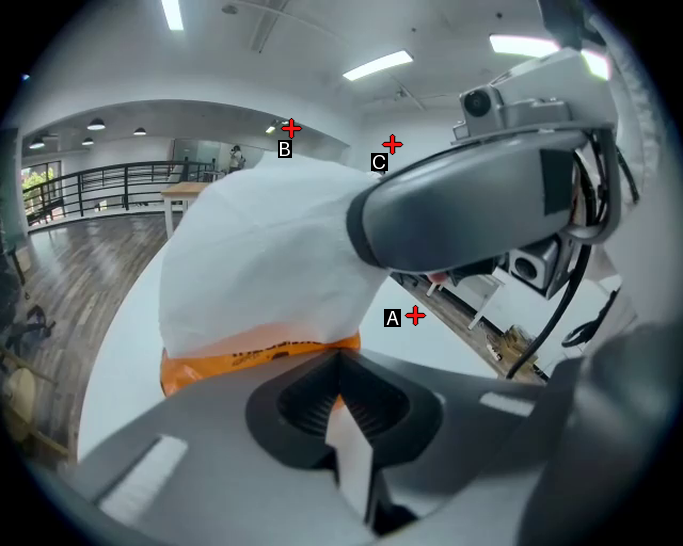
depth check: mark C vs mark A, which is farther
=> That's mark C.
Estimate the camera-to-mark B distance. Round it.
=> Its depth is about 3.95 meters.
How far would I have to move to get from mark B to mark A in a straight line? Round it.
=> Around 6.13 meters.
